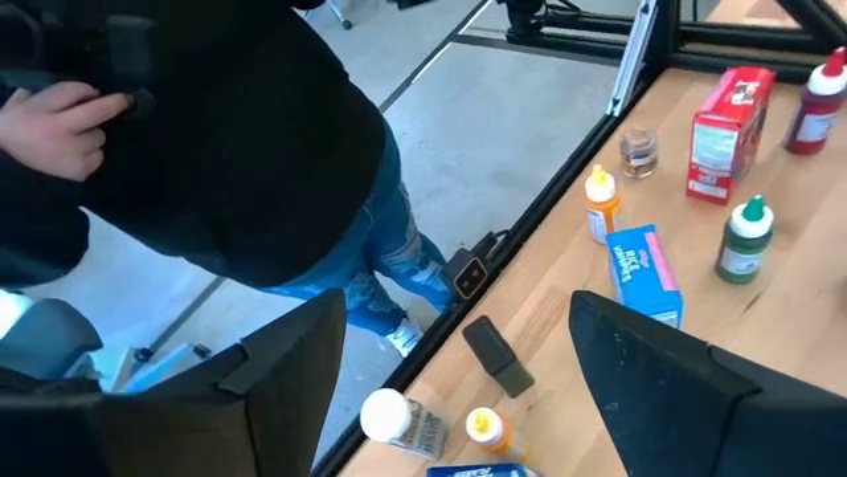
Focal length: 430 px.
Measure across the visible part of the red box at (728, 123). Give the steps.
True size ≈ 13.5 cm
Endpoints: (710, 200), (741, 68)
Size in the image = √((741 - 710)² + (200 - 68)²) = 136 px
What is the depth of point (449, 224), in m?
1.753
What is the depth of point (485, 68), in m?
2.251
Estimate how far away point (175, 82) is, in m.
0.443
